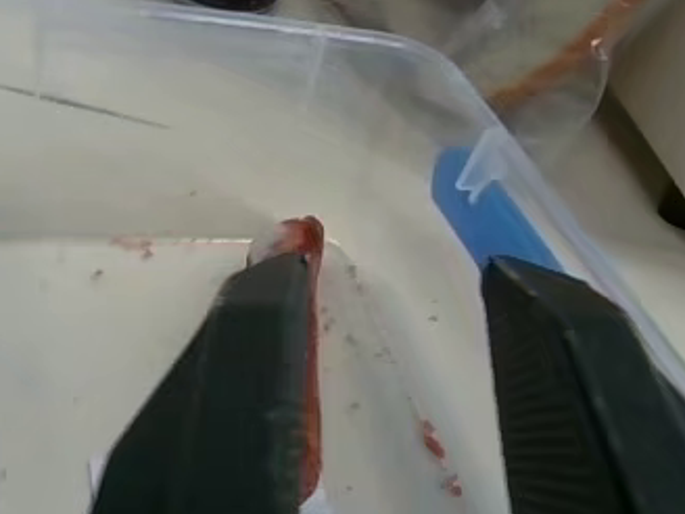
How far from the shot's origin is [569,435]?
0.230ft

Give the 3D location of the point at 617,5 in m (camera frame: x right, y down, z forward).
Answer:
(0.091, -0.084, 0.270)

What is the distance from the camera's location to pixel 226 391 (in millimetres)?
68

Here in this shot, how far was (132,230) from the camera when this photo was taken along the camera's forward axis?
0.225 m

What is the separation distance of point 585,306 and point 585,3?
22.2 centimetres

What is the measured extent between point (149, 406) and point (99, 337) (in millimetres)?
134

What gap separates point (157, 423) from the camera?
67 mm

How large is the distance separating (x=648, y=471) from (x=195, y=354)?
38mm

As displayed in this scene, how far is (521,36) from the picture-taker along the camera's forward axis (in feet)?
0.939

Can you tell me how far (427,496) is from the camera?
7.41 inches

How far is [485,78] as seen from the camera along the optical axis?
0.972ft

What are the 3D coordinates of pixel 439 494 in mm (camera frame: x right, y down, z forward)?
(22, 54, 190)

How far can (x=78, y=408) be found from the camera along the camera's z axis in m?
0.181

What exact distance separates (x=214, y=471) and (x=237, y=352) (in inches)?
0.49

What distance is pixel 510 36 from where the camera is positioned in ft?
0.946

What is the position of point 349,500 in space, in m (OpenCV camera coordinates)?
(0.001, 0.053, 0.182)
